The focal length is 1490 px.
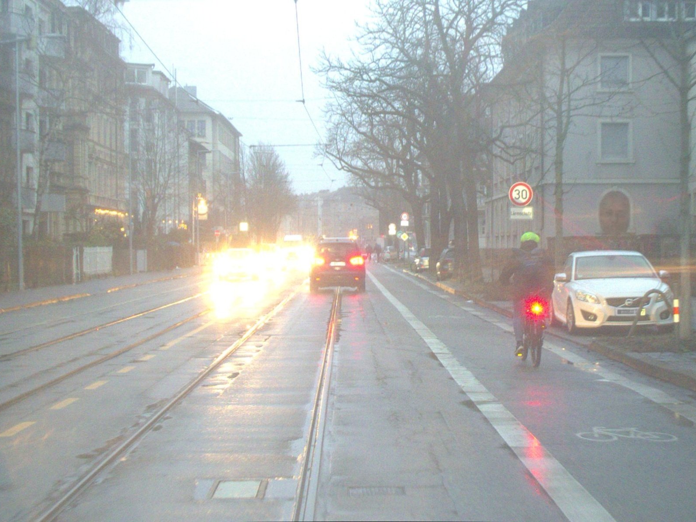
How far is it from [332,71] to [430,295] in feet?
71.5

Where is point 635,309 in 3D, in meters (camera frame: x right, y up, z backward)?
(4.79, -0.79, -24.79)

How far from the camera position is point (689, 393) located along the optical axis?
633 inches

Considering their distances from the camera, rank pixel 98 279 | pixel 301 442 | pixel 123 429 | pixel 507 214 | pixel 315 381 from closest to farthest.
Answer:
1. pixel 301 442
2. pixel 123 429
3. pixel 315 381
4. pixel 507 214
5. pixel 98 279

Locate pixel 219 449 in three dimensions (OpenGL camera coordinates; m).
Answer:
(-1.01, -1.47, -11.69)

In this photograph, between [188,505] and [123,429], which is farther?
[123,429]

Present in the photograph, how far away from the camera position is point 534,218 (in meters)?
37.0

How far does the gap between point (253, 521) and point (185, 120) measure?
2412 inches

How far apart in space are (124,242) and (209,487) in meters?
67.7

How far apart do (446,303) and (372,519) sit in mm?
28490

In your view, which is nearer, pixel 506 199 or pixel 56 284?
pixel 506 199

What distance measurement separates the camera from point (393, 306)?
37.1 meters

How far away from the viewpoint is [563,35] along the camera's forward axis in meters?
36.5

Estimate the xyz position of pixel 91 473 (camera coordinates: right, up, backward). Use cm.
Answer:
(-182, -150, -1060)

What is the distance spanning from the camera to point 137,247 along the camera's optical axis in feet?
255

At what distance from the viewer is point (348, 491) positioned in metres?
9.72

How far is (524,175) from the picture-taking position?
36.9m

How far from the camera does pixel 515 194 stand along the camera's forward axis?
3698cm

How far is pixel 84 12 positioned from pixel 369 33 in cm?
1594

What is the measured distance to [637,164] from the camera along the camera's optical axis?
6450cm

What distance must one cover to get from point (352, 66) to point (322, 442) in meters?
46.2

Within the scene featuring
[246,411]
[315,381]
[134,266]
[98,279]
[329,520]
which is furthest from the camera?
[134,266]

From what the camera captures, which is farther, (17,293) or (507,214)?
(17,293)
